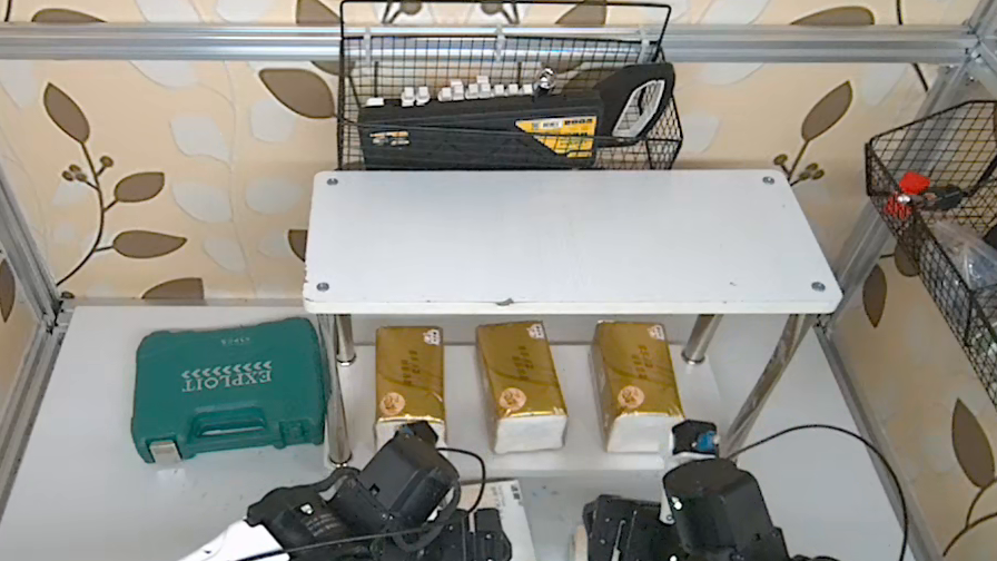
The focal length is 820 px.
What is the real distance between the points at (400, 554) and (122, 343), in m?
0.709
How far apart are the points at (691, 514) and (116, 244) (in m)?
0.896
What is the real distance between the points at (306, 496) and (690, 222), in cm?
49.8
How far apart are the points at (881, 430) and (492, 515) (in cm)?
74.2
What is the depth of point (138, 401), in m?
1.055
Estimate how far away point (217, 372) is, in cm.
108.3
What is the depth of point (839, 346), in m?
1.241
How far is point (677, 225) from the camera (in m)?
0.821
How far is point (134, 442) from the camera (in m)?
1.032
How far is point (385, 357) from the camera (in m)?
1.008
